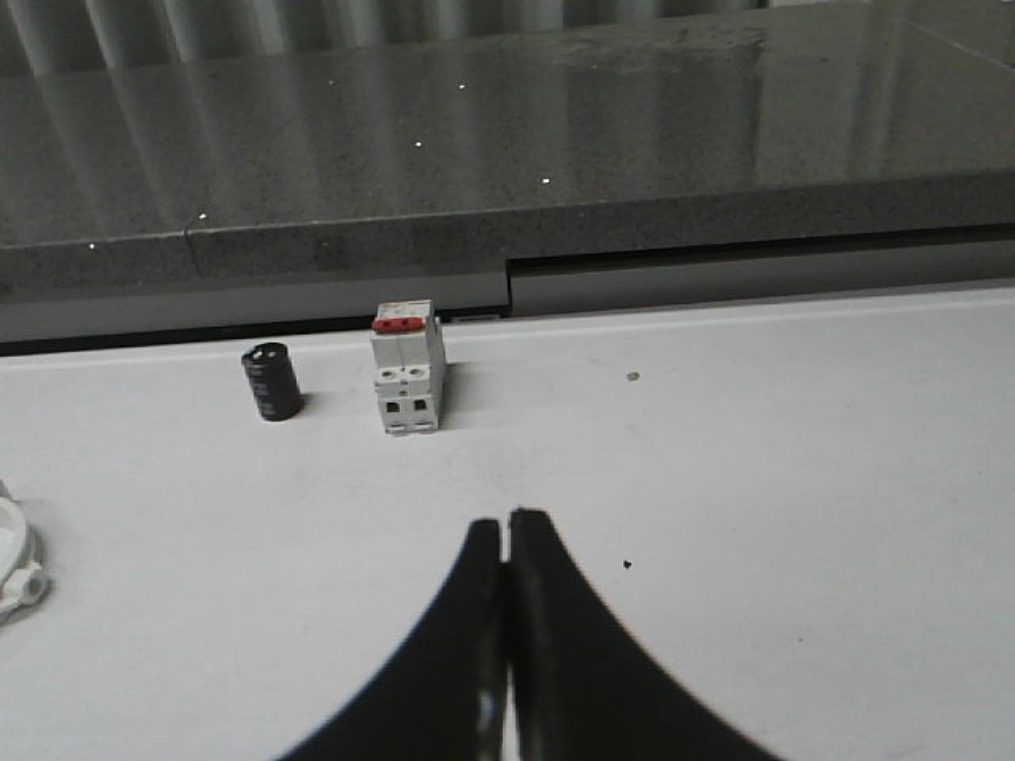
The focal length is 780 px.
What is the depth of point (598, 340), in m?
0.578
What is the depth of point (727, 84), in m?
0.745
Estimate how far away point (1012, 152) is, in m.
0.543
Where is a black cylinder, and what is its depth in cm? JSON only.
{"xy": [273, 382], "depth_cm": 51.5}
